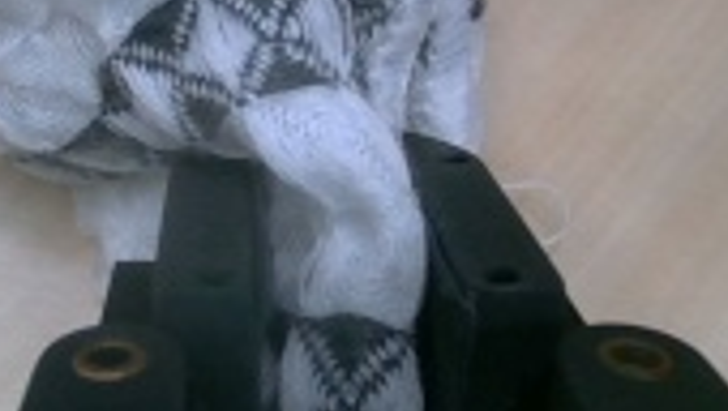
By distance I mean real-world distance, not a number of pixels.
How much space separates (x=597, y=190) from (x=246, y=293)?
0.291ft

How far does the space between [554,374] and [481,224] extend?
0.015 m

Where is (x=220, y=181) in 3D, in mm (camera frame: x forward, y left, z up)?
(82, 13, 2)

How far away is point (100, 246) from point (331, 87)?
0.188 feet

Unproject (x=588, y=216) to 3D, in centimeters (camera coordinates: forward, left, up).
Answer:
(14.5, -3.3, -0.1)

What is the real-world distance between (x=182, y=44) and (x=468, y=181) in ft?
0.097

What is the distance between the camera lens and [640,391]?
0.225ft

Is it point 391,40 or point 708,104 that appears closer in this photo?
point 391,40

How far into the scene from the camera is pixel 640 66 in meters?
0.155

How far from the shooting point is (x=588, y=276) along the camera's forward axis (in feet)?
0.467

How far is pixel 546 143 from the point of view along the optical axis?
14.7 cm

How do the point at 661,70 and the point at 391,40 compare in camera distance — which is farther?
the point at 661,70

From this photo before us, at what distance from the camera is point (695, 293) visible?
14.6 centimetres

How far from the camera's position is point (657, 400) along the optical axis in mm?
68

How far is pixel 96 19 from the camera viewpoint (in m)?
0.081

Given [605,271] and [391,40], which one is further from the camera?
[605,271]

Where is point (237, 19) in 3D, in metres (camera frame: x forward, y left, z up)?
(0.076, 0.011, 0.016)

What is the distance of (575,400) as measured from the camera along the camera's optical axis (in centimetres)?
6.8

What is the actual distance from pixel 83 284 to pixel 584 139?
7.9 cm

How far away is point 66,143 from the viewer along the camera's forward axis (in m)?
0.086

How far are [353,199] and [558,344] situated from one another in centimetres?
1.9
